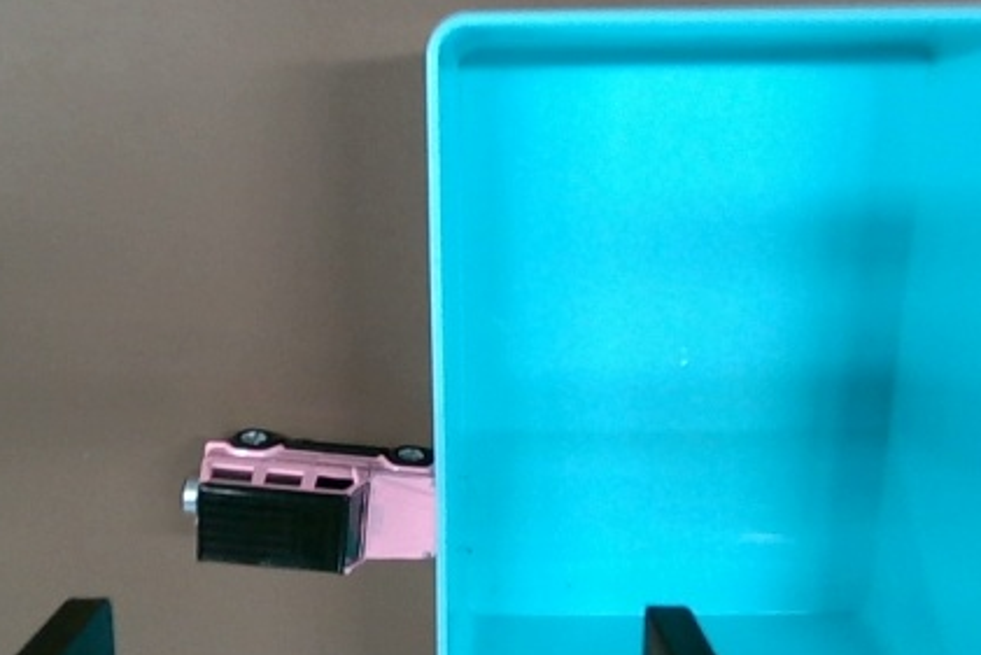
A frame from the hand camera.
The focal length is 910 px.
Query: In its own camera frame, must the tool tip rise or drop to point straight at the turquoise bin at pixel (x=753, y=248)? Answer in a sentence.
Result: It has to go up to point at the turquoise bin.
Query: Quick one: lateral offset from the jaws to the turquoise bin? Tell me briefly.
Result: Maybe 153 mm to the right.
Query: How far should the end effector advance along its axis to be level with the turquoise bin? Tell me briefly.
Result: 252 mm in the pointing direction.
